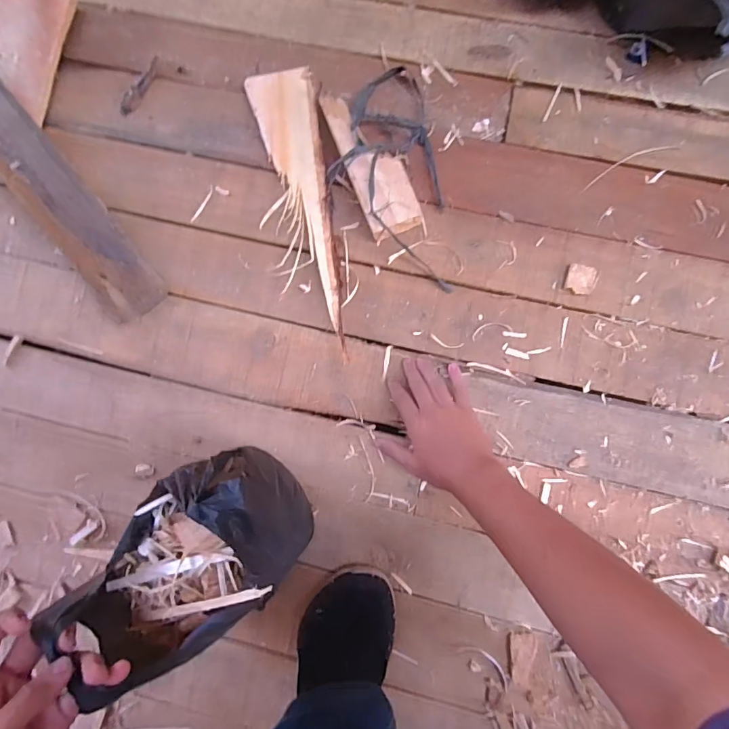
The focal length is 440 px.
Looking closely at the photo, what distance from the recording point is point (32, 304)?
55.7cm

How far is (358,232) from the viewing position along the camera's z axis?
527 mm

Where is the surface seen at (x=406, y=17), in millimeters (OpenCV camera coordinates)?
(52, -430, 540)

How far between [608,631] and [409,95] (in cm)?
57.2

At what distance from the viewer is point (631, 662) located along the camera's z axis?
271 mm

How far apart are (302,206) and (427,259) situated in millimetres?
165

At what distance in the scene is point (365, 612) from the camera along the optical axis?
1.559 feet

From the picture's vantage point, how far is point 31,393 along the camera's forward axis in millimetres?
551

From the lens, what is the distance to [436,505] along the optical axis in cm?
51.3

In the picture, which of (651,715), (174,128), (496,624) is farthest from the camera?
(174,128)

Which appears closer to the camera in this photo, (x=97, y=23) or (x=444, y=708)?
(x=444, y=708)

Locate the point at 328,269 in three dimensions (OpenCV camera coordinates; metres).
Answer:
(-0.043, -0.113, 0.521)

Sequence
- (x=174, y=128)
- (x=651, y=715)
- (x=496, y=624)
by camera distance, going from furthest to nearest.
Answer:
(x=174, y=128), (x=496, y=624), (x=651, y=715)

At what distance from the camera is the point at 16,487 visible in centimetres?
53.9

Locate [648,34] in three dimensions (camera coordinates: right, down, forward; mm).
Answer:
(322, -375, 495)

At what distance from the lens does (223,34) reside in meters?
0.559

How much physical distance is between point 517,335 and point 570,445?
0.139m

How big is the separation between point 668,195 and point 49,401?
78.1 centimetres

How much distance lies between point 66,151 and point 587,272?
0.650 metres

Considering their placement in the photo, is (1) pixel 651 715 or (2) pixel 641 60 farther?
(2) pixel 641 60

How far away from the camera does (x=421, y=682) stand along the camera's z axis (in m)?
0.502

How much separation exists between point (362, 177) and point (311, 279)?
132 mm

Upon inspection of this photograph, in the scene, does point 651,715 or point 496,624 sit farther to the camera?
point 496,624
